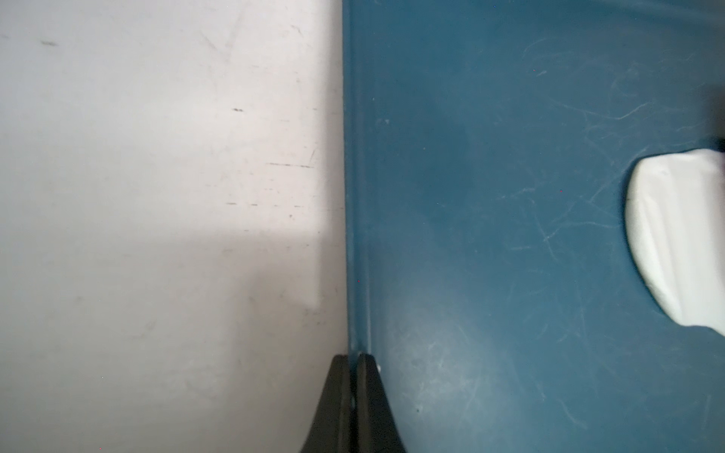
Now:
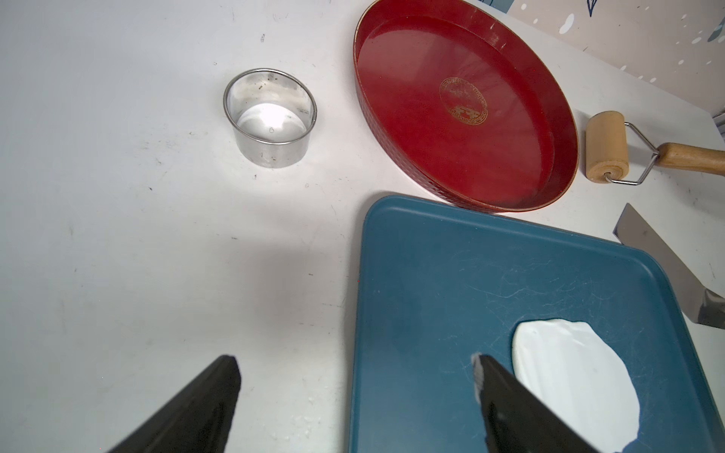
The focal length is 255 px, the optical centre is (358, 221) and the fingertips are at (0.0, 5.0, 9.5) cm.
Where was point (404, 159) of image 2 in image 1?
out of view
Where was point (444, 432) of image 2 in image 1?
[514, 340]
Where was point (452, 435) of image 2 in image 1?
[528, 342]
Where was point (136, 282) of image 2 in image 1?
out of view
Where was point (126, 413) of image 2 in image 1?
out of view
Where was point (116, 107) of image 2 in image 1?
out of view
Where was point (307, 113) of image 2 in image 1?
out of view
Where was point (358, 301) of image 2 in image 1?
[344, 143]
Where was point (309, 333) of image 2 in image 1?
[254, 217]
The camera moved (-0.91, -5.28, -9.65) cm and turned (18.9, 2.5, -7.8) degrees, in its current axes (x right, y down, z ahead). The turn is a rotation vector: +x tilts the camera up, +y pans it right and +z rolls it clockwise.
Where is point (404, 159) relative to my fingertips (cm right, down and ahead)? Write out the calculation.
Match in image 1: out of view, so can't triangulate
Depth ≈ 23.8 cm
Right of the camera ≈ 4.4 cm
Down from the camera ≈ -5.4 cm
From the fingertips = (right, down, depth) − fingertips = (4.4, -5.4, 23.8) − (0.0, 5.0, 9.5) = (4.4, -10.4, 14.3) cm
Between the fingers? no
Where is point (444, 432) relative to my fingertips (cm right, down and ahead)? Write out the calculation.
Match in image 1: (514, 340)
Lens distortion: small
With the camera's turn undone = (514, 340) rotated by (-18.9, -2.5, 7.8) degrees = (510, 488)
Parallax in x = 510 − 444 = 66 px
Pixels from centre = 510 − 358 = 152 px
Depth = (focal length × move right − pixels from centre × move ahead) ÷ parallax = (255 × (-0.91) − 152 × (-9.65)) ÷ 66 = (-232.05 − (-1466.8)) ÷ 66 = 1234.75 ÷ 66 = 18.7 cm
Right of the camera ≈ 6.4 cm
Down from the camera ≈ 14.6 cm
From the fingertips = (right, down, depth) − fingertips = (6.4, 14.6, 18.7) − (0.0, 5.0, 9.5) = (6.4, 9.6, 9.2) cm
Between the fingers? no
